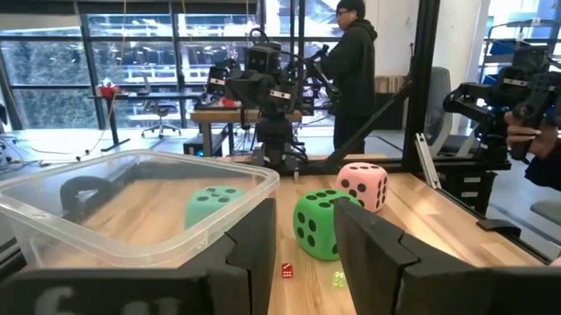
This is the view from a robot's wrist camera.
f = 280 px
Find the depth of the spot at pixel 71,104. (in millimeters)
It's about 4325mm away.

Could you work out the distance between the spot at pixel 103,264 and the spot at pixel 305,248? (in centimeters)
About 27cm.

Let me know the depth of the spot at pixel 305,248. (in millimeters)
It's roughly 419mm from the lens.

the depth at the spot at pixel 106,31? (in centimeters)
It's roughly 411cm from the lens.

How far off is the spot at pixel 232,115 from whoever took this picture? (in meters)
About 1.97m from the camera.

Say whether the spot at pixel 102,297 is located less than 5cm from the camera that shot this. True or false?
True.

